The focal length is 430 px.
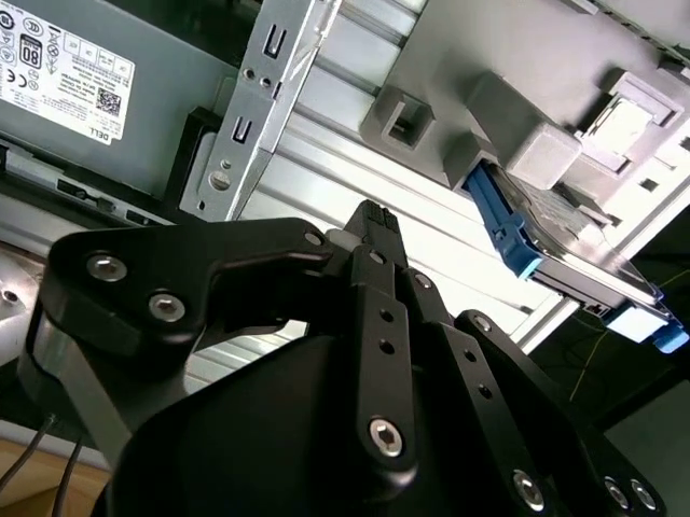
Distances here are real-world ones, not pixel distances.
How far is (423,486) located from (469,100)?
1.024 ft

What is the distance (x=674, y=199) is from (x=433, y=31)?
258 millimetres

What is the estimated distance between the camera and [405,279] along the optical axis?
0.125 m

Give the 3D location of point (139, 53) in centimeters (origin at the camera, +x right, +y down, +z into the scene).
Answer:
(-8.6, -8.5, 17.7)

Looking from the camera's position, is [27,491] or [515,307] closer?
[515,307]

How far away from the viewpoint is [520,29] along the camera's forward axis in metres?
0.296

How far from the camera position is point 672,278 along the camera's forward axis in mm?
1364

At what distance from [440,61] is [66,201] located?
0.854 feet

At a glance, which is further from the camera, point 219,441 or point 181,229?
point 181,229

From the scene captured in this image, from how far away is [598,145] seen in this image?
0.326 m

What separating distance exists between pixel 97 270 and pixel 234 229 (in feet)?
0.114

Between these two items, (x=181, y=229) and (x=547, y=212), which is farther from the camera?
(x=547, y=212)

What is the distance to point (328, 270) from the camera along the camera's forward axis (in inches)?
4.45

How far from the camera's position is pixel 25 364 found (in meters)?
0.082

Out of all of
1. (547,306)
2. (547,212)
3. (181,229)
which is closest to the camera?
(181,229)

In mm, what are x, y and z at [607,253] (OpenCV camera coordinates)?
(168, -2, 269)

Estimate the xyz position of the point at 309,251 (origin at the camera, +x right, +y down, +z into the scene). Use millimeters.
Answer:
(-9, -1, 108)

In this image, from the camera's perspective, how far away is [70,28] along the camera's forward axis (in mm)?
174

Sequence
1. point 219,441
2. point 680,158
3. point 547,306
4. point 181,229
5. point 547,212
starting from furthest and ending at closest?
1. point 547,306
2. point 680,158
3. point 547,212
4. point 181,229
5. point 219,441

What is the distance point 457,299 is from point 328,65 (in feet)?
0.850

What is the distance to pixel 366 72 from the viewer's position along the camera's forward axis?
0.325 m

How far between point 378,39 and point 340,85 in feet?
0.144

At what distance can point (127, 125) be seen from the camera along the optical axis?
19.4 centimetres
